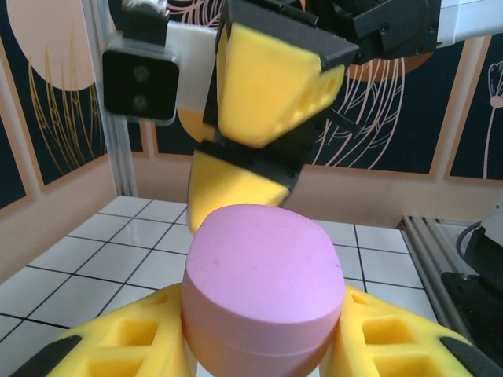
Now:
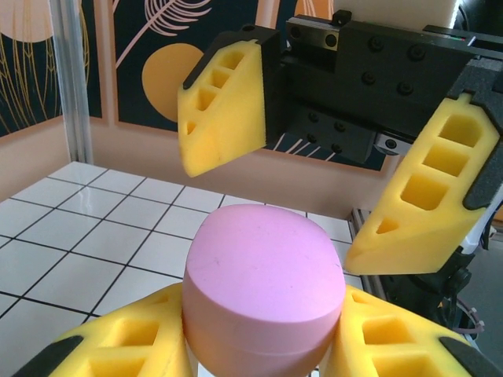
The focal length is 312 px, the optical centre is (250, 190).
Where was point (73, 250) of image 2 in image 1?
[128, 281]
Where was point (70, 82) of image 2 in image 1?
[112, 122]
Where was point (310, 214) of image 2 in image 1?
[358, 226]
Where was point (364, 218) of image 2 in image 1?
[417, 225]
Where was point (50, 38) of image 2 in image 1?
[93, 84]
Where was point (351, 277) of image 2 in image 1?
[414, 291]
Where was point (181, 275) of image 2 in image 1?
hidden
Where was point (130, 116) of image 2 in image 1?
[169, 147]
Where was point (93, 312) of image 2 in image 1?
hidden
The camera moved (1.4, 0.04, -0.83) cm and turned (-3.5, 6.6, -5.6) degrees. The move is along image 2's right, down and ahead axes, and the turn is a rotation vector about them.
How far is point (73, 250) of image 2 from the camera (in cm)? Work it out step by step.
Same point in image 1: (128, 281)
Lens distortion: small
With the camera's turn undone = (128, 281) rotated by (3.5, -6.6, 5.6) degrees = (79, 251)
Shift in x = 79 − 73 = 6 px, too small to triangulate
Depth ≈ 51.5 cm
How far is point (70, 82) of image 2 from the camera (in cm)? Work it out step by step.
Same point in image 1: (112, 122)
Lens distortion: small
With the camera's turn undone = (112, 122) rotated by (3.5, -6.6, 5.6) degrees = (73, 81)
Shift in x = 73 − 70 = 3 px, too small to triangulate
Depth ≈ 72.5 cm
